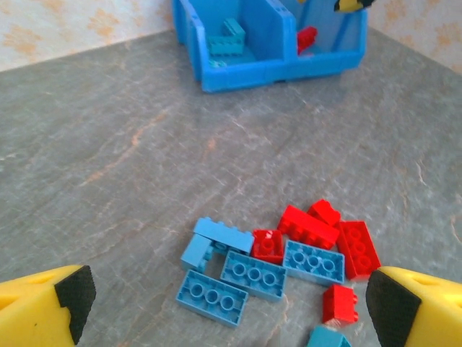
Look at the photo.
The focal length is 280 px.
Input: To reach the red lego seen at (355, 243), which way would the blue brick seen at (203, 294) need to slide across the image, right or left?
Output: right
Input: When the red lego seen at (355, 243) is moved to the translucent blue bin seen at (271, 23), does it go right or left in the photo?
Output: left
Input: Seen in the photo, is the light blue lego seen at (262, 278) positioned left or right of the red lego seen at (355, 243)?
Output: left
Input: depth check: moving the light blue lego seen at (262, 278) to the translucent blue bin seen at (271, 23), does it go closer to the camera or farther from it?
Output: farther
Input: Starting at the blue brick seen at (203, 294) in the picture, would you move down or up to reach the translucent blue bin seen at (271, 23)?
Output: up
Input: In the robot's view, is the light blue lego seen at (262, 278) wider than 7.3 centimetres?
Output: no
